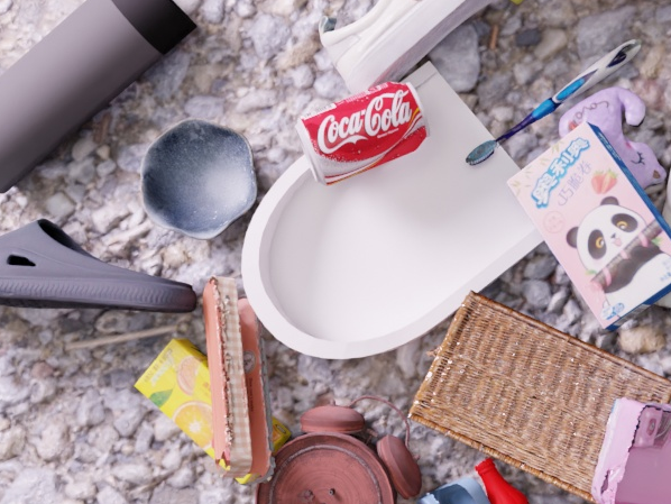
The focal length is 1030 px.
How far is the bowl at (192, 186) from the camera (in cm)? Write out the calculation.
Opposite edges: (199, 119), (199, 239)
Actual size ≈ 10.9 cm
Size in pixels = 239 - 119 = 120 px
Depth = focal length · actual size / size in pixels = 1030 · 10.9 / 120 = 93.6 cm
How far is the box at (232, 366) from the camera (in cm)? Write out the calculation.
Opposite edges: (230, 277), (243, 476)
Actual size ≈ 17.2 cm
Size in pixels = √((243 - 230)² + (476 - 277)²) = 199 px
Depth = focal length · actual size / size in pixels = 1030 · 17.2 / 199 = 89.0 cm
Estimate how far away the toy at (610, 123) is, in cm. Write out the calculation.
Opposite edges: (562, 114), (665, 178)
Actual size ≈ 10.5 cm
Size in pixels = √((665 - 562)² + (178 - 114)²) = 121 px
Depth = focal length · actual size / size in pixels = 1030 · 10.5 / 121 = 89.4 cm
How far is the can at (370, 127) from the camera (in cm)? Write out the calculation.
Opposite edges: (304, 154), (421, 108)
Actual size ≈ 10.8 cm
Size in pixels = √((421 - 304)² + (154 - 108)²) = 126 px
Depth = focal length · actual size / size in pixels = 1030 · 10.8 / 126 = 88.3 cm
